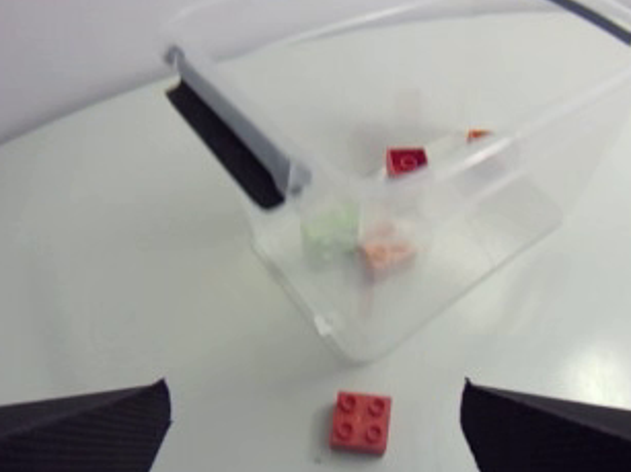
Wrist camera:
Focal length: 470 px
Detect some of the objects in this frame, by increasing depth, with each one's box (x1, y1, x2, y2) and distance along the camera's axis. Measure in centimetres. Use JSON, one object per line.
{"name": "orange toy brick", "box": [329, 392, 391, 456], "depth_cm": 25.3}
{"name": "red toy brick", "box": [386, 148, 428, 176], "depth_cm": 36.6}

